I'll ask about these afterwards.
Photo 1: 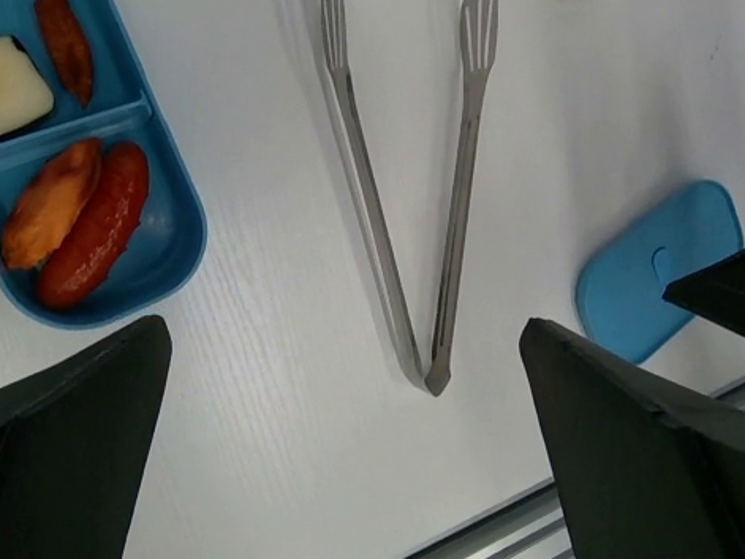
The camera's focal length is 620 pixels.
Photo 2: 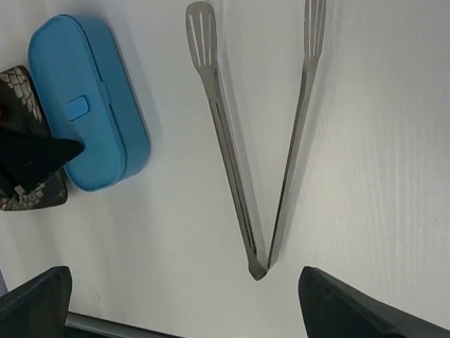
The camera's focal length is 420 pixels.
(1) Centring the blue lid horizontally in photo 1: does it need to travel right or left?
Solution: Left
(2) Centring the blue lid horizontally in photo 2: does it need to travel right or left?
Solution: Right
